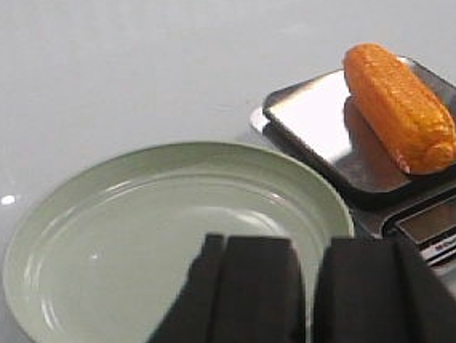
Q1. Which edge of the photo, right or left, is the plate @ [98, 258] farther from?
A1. right

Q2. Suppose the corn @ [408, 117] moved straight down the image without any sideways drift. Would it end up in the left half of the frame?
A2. no

